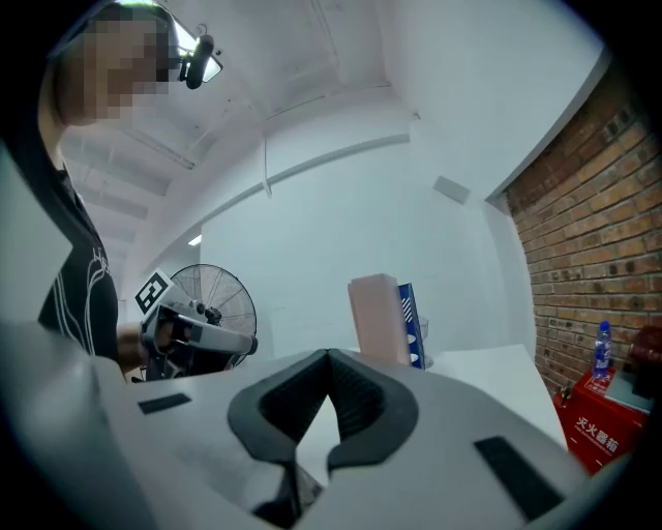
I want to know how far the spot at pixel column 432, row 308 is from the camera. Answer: 774 mm
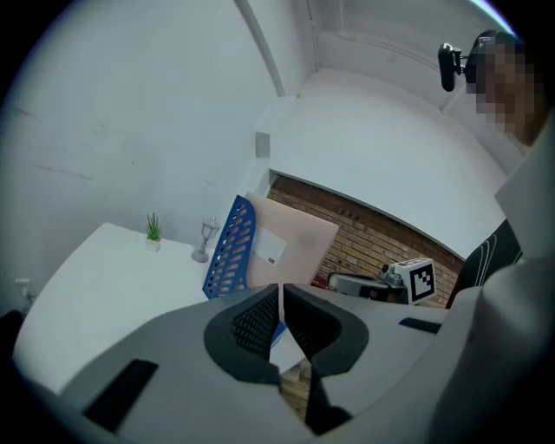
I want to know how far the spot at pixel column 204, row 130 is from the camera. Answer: 604 mm
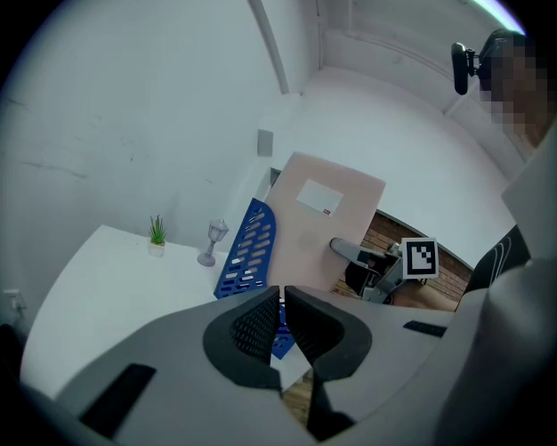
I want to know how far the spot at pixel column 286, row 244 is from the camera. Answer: 276 mm
